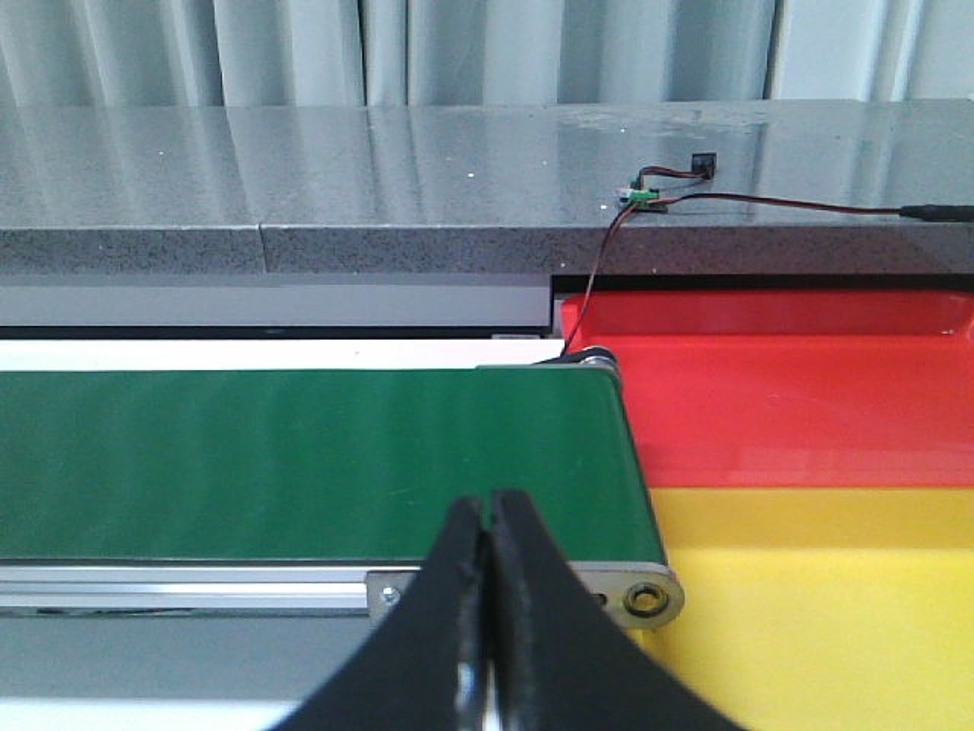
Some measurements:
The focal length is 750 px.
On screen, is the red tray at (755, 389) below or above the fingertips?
In the frame, the red tray at (755, 389) is above the fingertips.

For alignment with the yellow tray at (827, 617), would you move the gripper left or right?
Hmm, right.

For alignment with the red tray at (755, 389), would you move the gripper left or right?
Hmm, right.

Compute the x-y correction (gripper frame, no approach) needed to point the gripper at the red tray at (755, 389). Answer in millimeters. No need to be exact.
Go 182 mm right and 137 mm down.

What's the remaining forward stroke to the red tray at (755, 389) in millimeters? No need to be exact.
377 mm or so.

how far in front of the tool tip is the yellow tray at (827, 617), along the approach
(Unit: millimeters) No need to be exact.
Still 173 mm.

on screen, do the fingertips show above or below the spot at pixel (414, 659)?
The fingertips appear above the spot at pixel (414, 659) in the 2D image.

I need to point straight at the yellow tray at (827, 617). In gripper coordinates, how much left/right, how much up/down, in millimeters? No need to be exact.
Move 147 mm right and 157 mm down.

